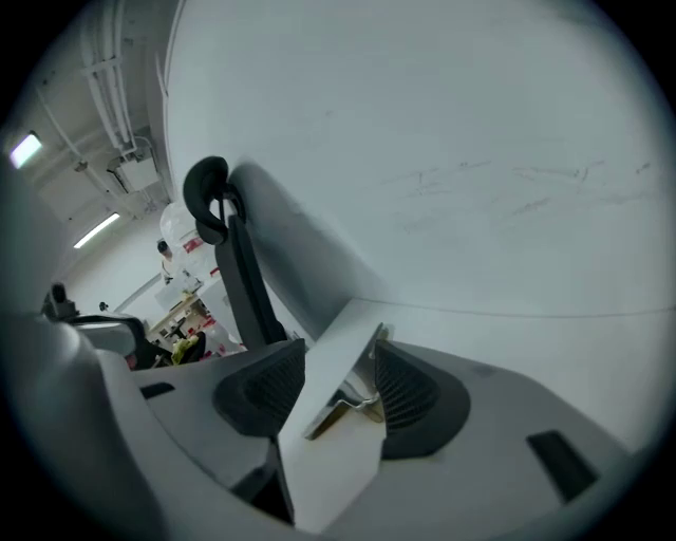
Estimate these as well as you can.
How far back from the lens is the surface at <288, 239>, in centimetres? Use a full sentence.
The surface at <288, 239> lies at roughly 36.6 centimetres from the camera.
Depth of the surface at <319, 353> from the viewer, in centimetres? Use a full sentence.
The camera sees the surface at <319, 353> at a depth of 25.4 centimetres.
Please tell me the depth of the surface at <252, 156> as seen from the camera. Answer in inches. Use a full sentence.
In this image, the depth of the surface at <252, 156> is roughly 10.8 inches.
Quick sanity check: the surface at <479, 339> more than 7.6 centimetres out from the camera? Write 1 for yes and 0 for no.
1
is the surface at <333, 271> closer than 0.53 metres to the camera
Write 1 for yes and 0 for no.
1
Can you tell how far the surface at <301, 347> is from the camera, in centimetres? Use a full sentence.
From the viewpoint of this photo, the surface at <301, 347> is 9.7 centimetres away.
